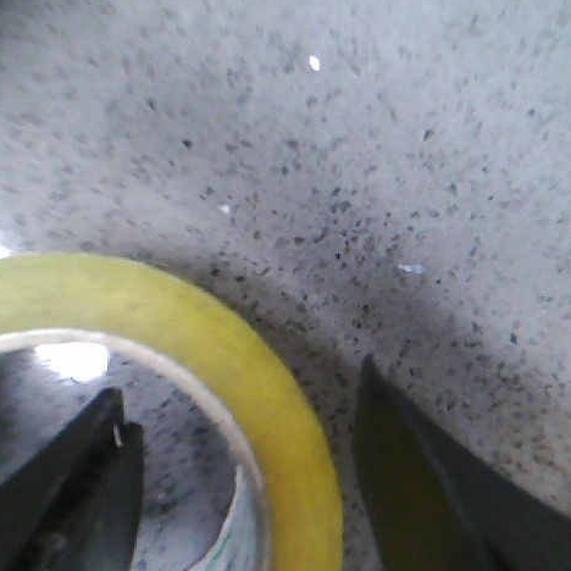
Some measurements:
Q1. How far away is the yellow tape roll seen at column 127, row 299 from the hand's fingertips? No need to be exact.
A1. roughly 3 cm

